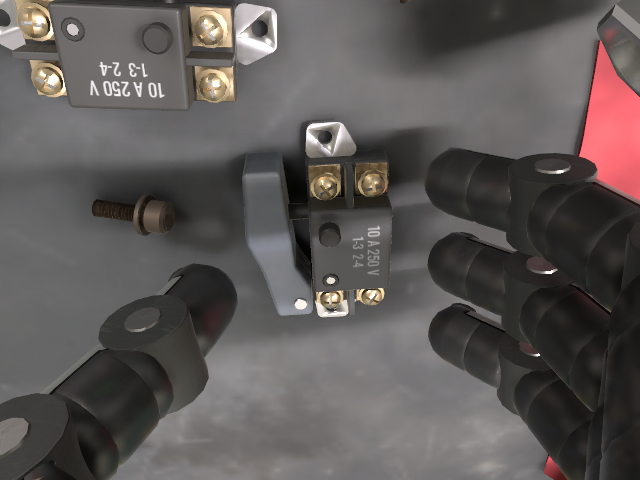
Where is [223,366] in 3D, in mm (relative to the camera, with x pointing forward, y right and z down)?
(184, -35, 46)

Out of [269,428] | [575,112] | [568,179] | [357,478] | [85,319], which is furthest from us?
[357,478]

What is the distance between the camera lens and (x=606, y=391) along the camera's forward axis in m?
0.061

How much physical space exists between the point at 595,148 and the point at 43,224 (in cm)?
15.9

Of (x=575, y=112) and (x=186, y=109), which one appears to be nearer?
(x=186, y=109)

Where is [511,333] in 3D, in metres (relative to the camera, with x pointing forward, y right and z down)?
(0.116, 0.044, 0.021)

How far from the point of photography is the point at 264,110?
0.439 feet

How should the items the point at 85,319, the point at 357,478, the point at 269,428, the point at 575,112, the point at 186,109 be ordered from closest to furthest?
the point at 186,109, the point at 575,112, the point at 85,319, the point at 269,428, the point at 357,478

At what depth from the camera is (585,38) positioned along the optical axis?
12.8cm

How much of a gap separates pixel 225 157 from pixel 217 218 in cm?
2.0

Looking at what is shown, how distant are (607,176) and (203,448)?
17.7 cm

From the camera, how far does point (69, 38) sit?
10.7 cm

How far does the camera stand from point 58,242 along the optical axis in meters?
0.153

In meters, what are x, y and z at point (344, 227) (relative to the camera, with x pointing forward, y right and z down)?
(0.135, 0.007, -0.003)

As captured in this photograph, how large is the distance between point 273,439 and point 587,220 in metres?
0.162

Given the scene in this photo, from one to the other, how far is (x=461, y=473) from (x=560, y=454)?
0.448 feet

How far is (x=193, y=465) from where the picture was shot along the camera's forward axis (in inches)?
8.43

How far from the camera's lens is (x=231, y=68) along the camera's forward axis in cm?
11.9

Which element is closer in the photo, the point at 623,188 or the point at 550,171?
the point at 550,171

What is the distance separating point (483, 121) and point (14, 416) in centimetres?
12.6

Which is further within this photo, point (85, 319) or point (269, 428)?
point (269, 428)

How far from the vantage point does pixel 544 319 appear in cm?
10.1

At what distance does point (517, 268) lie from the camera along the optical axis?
0.112 meters
